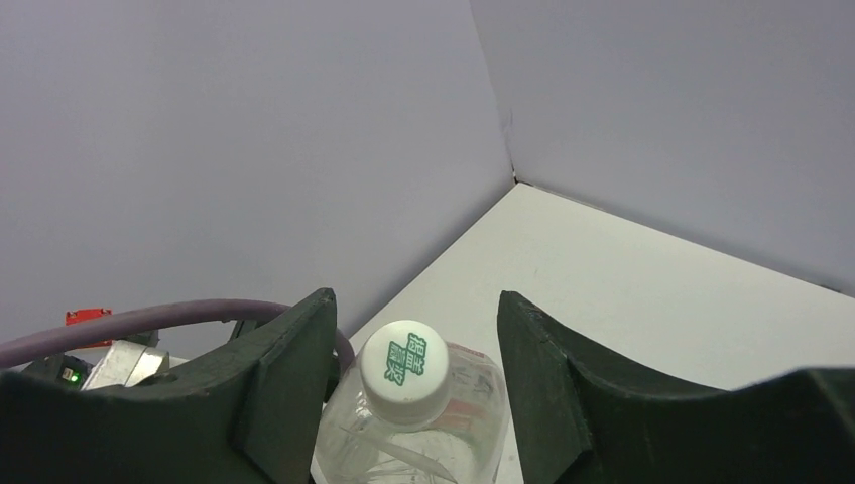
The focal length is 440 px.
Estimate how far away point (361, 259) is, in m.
0.770
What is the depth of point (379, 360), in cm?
14.4
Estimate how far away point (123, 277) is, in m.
0.537
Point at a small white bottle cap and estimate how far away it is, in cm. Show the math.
Position in the image: (404, 372)
Endpoints: (396, 321), (415, 424)
Apparent span = sqrt((415 - 396)^2 + (424 - 321)^2) = 105 px
Actual span ≈ 3.5 cm
Depth = focal length * actual span / apparent span = 440 * 3.5 / 105 = 14.7 cm
